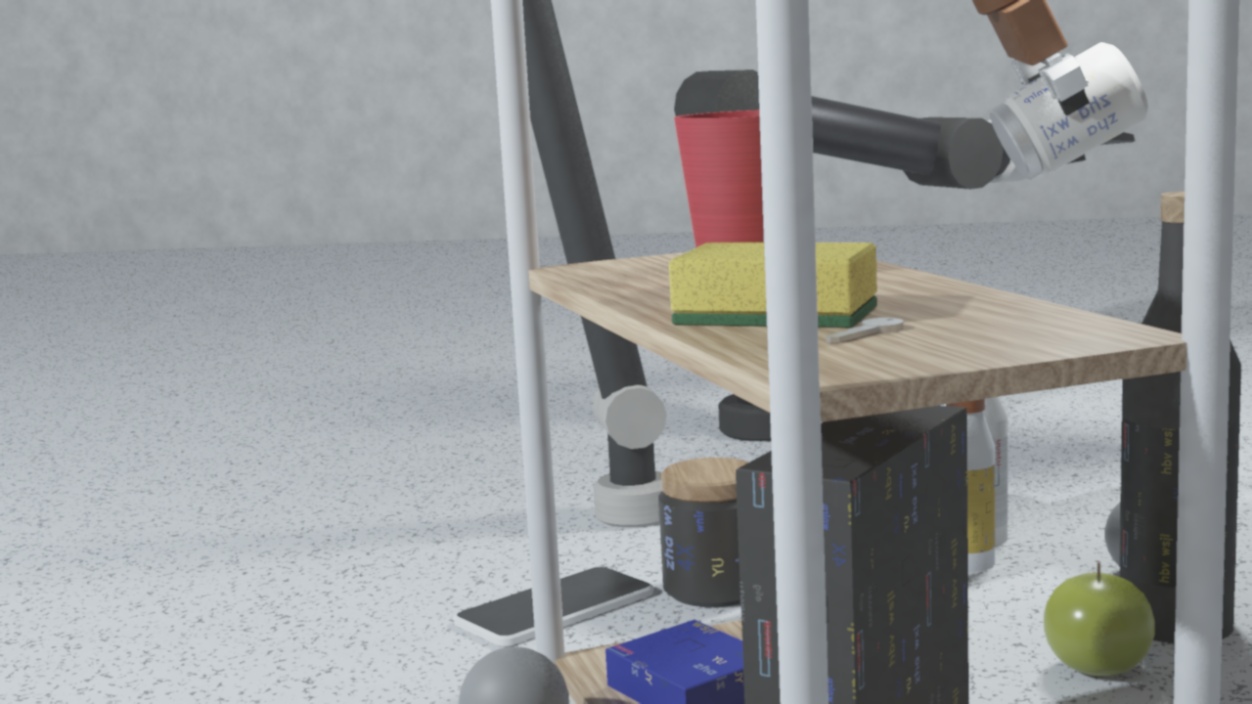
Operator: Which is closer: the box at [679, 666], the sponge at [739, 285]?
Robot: The sponge
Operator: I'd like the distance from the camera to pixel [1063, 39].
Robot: 1.299m
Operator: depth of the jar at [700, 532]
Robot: 1.103m
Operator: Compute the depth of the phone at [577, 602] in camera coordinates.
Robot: 1.122m
